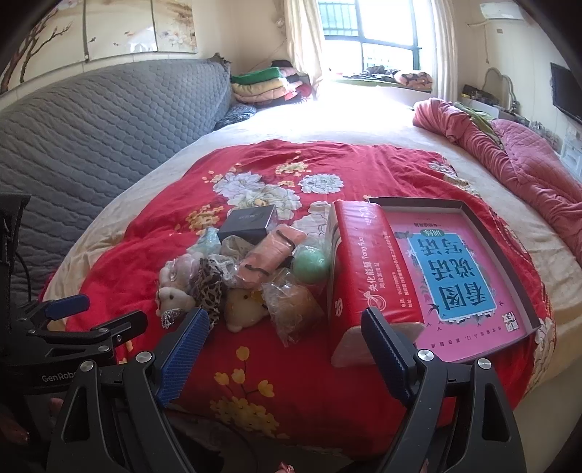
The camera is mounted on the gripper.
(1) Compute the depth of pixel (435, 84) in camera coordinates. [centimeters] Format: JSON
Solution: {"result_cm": 185.3}
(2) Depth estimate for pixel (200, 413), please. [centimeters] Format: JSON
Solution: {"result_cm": 21.3}
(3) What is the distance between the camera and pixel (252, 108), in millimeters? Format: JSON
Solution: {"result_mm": 1510}
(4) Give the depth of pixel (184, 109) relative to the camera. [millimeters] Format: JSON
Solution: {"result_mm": 990}
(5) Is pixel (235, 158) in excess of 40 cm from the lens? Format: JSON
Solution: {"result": true}
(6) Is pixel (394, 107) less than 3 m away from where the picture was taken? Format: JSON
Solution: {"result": true}
